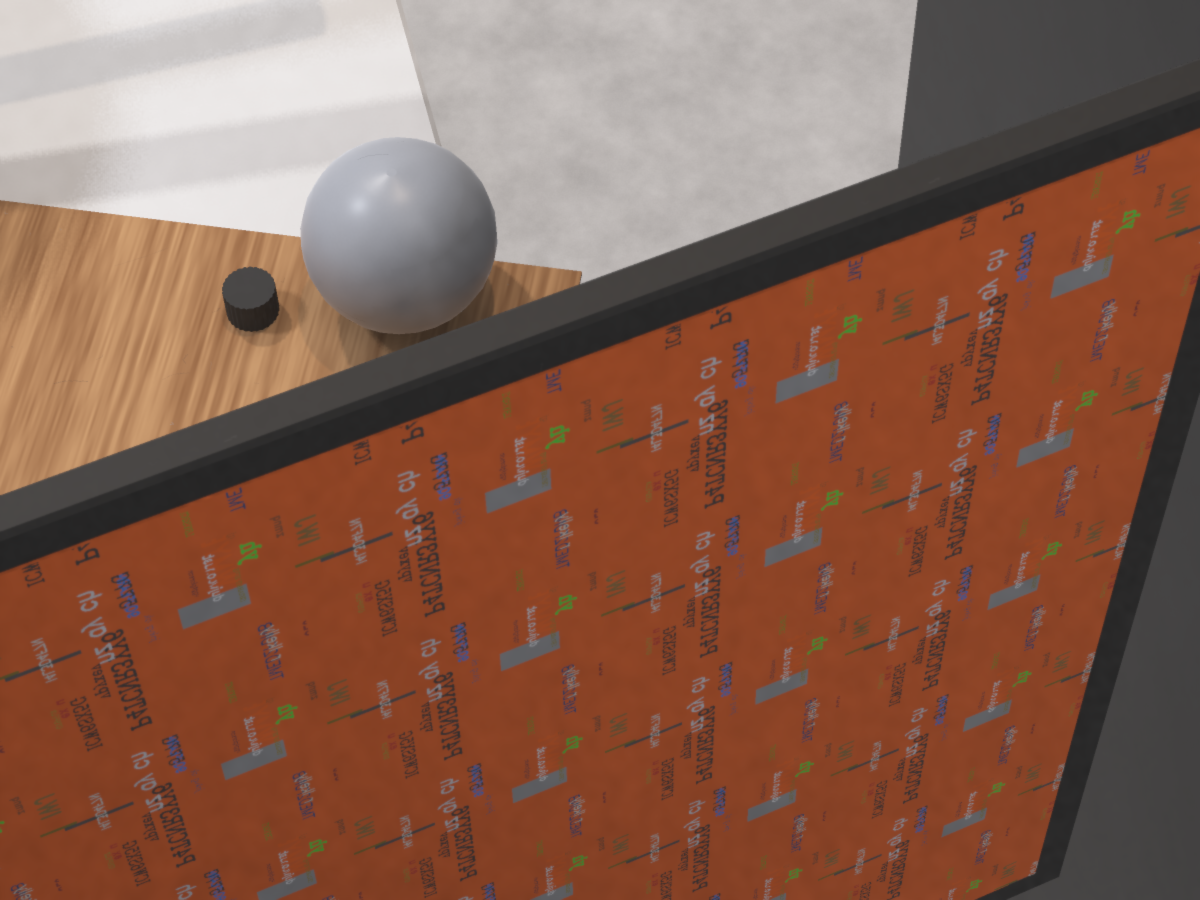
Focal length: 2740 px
does the cap at 250,299 sit further than 50 inches away from the lens
Nope.
Straight-line distance, the cap at 250,299 to pixel 684,633, in inches? Number only.
16.7
Find the distance between the ball at 398,235 and the camera. Use inches. Number only.
34.6
Find the real distance, not the image one, between pixel 502,208 and pixel 499,79. Use inches. Number only.
5.3
